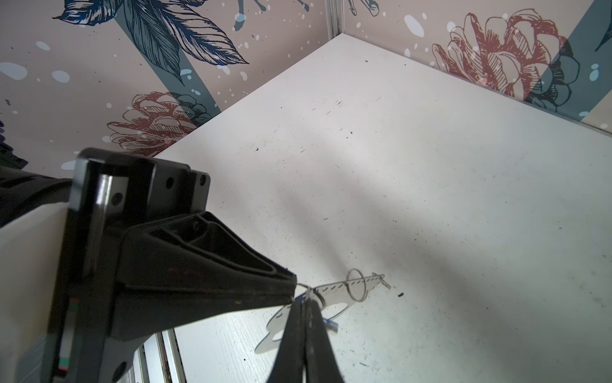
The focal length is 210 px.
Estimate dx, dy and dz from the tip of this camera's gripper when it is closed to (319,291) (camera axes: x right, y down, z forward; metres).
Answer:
(0.009, 0.005, 0.029)

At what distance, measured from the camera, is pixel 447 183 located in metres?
0.357

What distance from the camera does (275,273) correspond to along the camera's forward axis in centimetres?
12.1

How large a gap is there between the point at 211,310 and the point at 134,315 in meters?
0.031

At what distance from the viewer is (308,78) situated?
0.592 meters

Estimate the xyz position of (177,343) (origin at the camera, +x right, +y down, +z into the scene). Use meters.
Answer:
(-0.194, 0.220, 0.324)

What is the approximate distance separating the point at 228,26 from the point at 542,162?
710 millimetres

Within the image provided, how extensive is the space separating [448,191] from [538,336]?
0.189 metres

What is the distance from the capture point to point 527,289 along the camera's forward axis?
264 mm

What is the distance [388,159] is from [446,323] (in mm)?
250

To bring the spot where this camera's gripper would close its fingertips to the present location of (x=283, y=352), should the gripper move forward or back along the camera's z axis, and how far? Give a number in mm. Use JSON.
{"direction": "back", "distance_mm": 28}

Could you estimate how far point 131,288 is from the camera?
93mm

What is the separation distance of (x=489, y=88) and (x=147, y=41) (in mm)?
766

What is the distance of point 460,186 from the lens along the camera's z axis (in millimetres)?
348

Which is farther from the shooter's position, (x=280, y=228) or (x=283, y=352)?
(x=280, y=228)

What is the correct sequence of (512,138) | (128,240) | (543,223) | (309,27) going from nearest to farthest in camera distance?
(128,240) < (543,223) < (512,138) < (309,27)

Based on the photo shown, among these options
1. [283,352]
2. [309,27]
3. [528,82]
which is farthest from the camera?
[309,27]

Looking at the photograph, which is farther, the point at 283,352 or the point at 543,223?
the point at 543,223

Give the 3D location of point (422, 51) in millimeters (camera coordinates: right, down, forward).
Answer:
(296, -321, 542)

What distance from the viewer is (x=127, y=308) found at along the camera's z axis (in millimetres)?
91

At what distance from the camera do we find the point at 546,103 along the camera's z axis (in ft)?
1.329

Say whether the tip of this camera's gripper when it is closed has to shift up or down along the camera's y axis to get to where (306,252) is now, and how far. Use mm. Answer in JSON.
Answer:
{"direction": "down", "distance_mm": 47}

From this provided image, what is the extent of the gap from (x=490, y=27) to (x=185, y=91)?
708mm

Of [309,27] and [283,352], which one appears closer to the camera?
[283,352]

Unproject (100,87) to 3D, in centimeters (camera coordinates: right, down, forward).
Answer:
(-46.3, -21.2, 48.6)

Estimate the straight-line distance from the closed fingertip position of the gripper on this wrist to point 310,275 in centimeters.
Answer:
24.5

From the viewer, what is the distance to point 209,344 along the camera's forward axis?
0.310 meters
